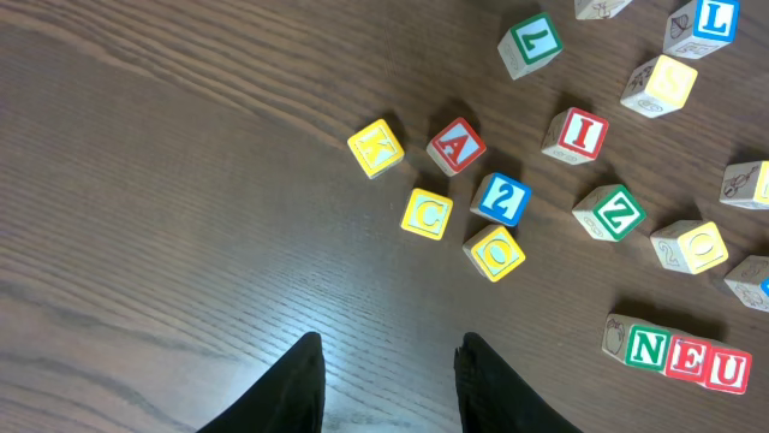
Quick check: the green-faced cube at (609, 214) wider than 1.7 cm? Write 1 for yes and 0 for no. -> 1
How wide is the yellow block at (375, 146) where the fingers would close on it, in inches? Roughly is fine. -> 1 in
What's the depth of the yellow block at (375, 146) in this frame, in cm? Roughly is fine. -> 27 cm
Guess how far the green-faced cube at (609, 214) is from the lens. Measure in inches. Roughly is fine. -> 11 in
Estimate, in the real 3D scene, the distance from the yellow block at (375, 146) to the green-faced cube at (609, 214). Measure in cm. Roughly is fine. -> 17 cm
